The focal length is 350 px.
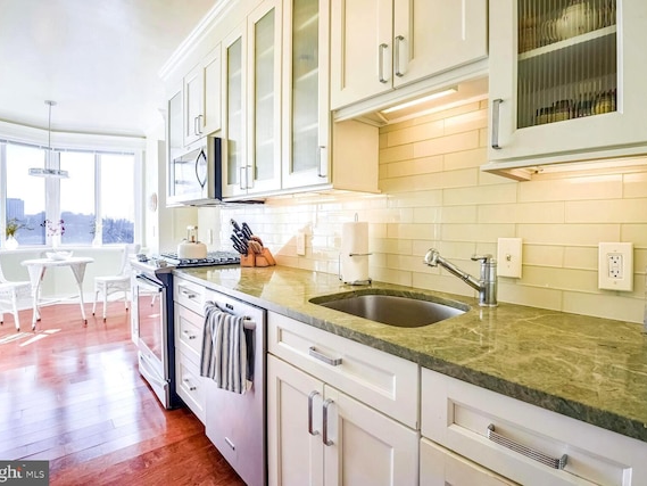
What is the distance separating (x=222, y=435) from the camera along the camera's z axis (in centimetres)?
168

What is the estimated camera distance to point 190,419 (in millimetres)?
2154

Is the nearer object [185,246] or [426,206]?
[426,206]

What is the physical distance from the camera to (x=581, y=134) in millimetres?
824

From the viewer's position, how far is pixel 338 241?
1958 millimetres

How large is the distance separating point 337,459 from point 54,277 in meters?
5.97

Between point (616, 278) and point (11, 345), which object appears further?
point (11, 345)

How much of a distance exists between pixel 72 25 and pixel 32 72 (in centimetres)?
129

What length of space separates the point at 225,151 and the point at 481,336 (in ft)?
6.48

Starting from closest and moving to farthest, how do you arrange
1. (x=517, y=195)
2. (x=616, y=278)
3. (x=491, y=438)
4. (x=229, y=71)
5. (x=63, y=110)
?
1. (x=491, y=438)
2. (x=616, y=278)
3. (x=517, y=195)
4. (x=229, y=71)
5. (x=63, y=110)

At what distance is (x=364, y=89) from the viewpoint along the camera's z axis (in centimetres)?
134

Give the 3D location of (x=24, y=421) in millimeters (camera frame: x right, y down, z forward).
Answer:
(-1774, 1061, 2127)

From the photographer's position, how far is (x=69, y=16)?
242cm

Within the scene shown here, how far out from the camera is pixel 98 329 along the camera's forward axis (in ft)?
13.3

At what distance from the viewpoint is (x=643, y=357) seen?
28.8 inches

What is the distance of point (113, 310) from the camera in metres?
4.96

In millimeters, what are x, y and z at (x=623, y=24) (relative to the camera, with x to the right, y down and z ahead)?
(677, -492, 763)

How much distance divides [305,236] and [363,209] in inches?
20.7

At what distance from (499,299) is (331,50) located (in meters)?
1.22

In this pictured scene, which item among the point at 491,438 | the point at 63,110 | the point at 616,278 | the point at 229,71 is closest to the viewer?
the point at 491,438

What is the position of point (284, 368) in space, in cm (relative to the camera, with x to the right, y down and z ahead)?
(-14, 45, 125)

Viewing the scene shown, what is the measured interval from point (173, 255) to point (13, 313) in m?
3.12

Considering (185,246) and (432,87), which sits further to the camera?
(185,246)
